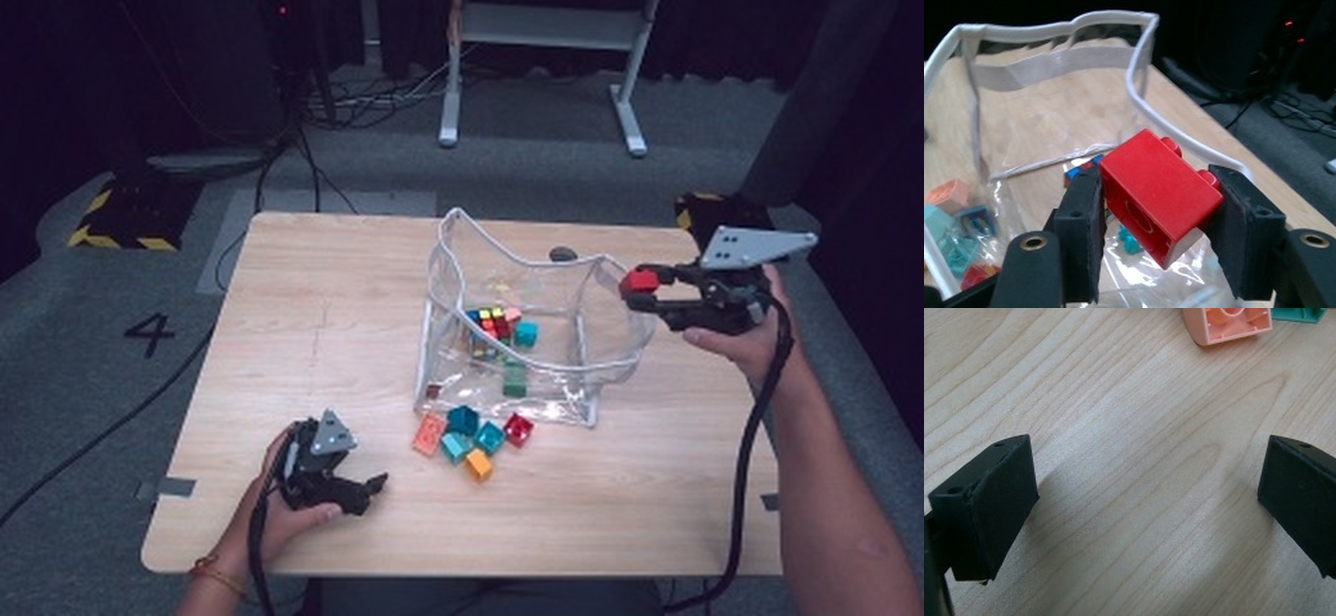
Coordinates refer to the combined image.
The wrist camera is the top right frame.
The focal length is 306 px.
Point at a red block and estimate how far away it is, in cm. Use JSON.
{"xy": [1157, 196], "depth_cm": 8.4}
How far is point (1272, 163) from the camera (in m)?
1.507
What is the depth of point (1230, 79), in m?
1.682
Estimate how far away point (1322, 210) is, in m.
1.340
